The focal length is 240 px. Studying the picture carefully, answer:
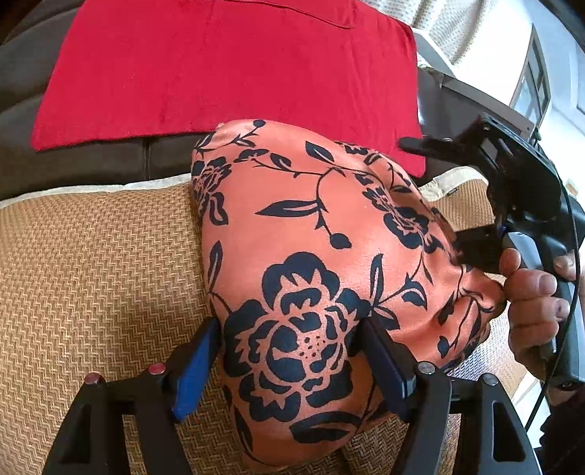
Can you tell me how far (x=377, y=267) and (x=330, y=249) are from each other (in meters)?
0.028

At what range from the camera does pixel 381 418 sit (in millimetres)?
93

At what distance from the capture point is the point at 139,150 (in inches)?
12.13

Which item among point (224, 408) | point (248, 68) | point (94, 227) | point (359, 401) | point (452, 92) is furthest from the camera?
point (452, 92)

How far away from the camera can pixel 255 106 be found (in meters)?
0.373

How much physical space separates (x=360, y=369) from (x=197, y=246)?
0.184 metres

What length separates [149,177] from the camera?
33.1 centimetres

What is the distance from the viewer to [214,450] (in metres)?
0.101

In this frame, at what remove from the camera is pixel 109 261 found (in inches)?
6.99

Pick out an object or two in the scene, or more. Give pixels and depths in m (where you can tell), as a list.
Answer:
- window [533,83]
- dark brown cushion [13,118]
- woven tan mat [83,270]: 0.160 m
- red cloth [220,67]: 0.327 m
- orange garment [314,270]: 0.111 m

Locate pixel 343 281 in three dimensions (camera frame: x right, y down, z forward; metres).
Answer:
(0.024, 0.021, 0.111)

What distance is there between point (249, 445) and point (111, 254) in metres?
0.204

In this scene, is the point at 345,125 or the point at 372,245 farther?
the point at 345,125

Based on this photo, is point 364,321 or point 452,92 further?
point 452,92

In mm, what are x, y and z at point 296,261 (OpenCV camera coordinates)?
(2, 11, 112)

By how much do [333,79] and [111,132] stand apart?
0.434 metres

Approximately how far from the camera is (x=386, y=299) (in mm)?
118

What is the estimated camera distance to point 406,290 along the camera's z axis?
0.124 meters
